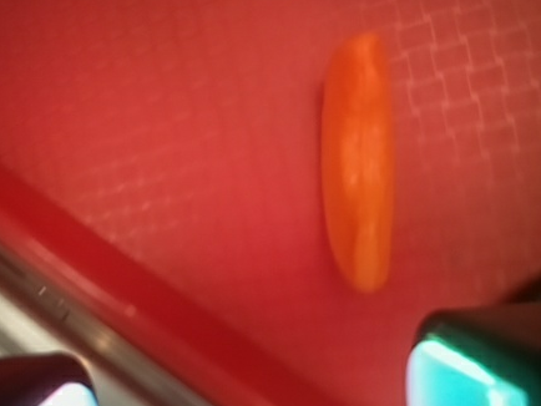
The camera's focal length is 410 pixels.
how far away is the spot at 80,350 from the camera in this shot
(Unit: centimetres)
12.4 centimetres
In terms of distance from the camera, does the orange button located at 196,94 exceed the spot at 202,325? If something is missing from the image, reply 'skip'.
skip
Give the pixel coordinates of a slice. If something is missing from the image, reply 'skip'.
357,174
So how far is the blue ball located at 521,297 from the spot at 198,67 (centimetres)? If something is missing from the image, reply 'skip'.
skip
